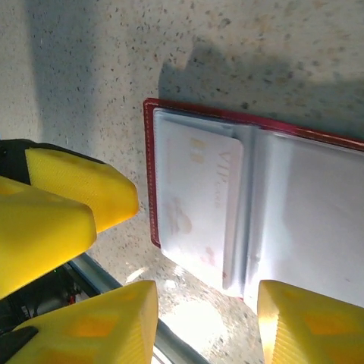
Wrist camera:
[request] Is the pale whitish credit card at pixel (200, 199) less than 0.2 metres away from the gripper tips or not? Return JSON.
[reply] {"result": true}
